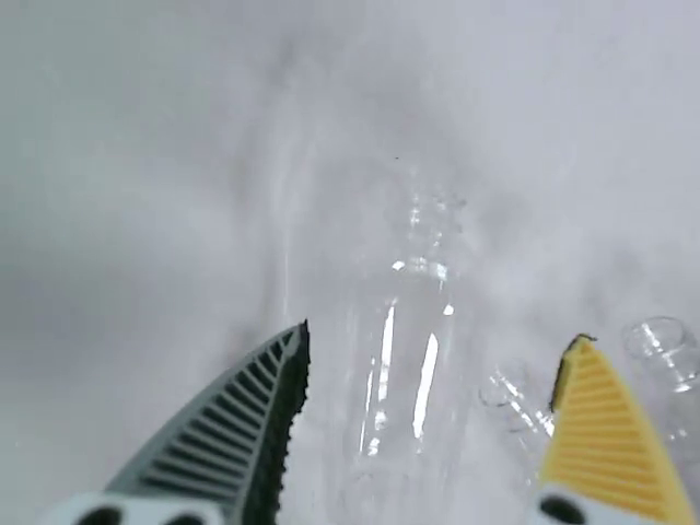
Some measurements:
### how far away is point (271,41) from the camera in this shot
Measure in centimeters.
Roughly 13.4 centimeters.

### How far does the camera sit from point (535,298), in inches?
Point (535,298) sits about 6.3 inches away.

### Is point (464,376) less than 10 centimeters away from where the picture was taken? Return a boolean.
false

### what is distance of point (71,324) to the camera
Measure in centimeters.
Close to 16.3 centimeters.

